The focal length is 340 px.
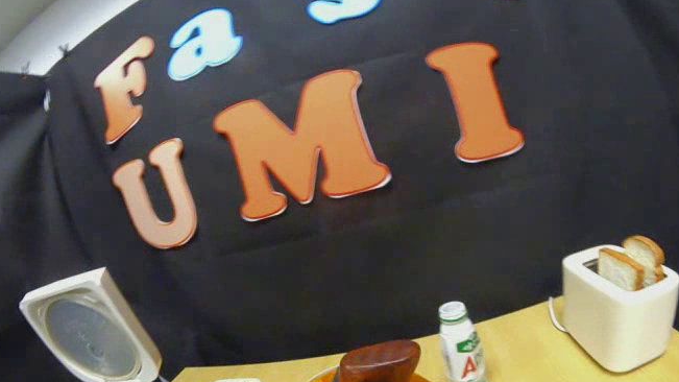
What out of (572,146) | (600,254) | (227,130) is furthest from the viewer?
(227,130)

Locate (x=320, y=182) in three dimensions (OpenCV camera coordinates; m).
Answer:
(-0.042, -0.023, 0.748)

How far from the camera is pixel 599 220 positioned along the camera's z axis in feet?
2.038

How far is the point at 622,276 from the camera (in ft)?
1.078

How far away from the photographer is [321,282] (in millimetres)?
774

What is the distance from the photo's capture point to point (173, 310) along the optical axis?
0.899 metres

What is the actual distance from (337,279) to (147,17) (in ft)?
3.580

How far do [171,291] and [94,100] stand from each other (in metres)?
0.778

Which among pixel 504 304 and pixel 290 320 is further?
pixel 290 320

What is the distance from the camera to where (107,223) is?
2.986 feet

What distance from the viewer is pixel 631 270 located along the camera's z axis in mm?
307

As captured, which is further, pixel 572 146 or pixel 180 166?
pixel 180 166

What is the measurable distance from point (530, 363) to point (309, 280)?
1.769 ft

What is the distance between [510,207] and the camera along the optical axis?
0.669 m

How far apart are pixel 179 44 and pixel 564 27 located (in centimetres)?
102.2

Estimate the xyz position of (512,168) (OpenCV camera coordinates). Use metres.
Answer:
(0.377, -0.064, 0.662)

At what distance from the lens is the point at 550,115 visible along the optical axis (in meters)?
0.634

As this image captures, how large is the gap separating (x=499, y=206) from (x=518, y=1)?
23.54 inches

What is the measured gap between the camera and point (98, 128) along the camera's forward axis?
882mm

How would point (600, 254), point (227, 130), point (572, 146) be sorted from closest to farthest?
1. point (600, 254)
2. point (572, 146)
3. point (227, 130)

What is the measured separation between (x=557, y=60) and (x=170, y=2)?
1105 millimetres

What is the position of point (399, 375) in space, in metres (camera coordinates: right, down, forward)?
(0.020, 0.072, 0.098)

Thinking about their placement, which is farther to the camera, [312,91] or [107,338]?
[312,91]
